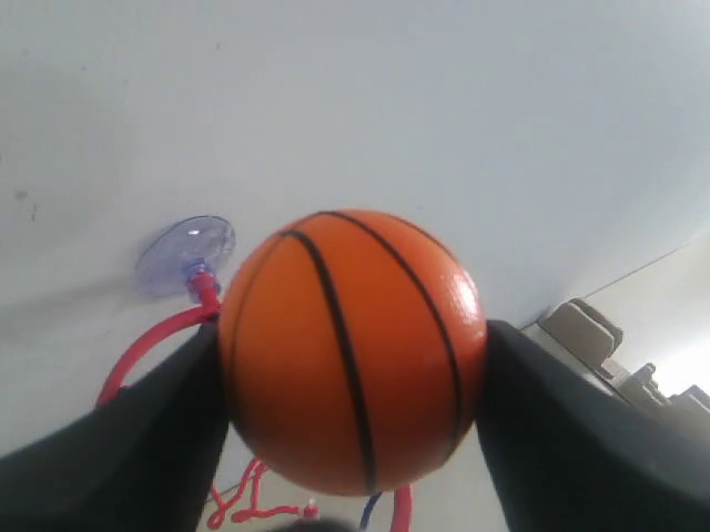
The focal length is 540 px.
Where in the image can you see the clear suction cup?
[185, 249]

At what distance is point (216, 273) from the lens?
0.21m

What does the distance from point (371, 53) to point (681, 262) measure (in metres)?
1.34

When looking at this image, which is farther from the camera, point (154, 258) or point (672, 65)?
point (672, 65)

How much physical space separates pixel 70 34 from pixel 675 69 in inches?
15.91

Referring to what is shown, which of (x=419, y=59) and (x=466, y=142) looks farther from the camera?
(x=466, y=142)

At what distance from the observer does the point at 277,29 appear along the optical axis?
0.16 meters

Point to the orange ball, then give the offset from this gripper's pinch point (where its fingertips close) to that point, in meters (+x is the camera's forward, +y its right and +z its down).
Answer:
(352,353), offset (-0.026, -0.002, -0.013)

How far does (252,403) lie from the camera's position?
99mm

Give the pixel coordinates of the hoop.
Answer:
(144, 355)

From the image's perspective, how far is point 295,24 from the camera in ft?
0.52

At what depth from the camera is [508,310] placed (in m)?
0.59

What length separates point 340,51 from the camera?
176mm

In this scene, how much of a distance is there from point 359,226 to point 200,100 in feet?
0.24

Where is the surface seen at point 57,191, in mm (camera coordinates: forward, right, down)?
(146, -78, -13)

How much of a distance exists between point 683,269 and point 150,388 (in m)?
1.40

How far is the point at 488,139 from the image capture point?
28.3cm

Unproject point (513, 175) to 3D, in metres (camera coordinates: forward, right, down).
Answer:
(0.337, 0.098, -0.041)

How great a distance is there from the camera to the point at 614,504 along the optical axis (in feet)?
0.21

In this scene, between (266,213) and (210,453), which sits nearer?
(210,453)
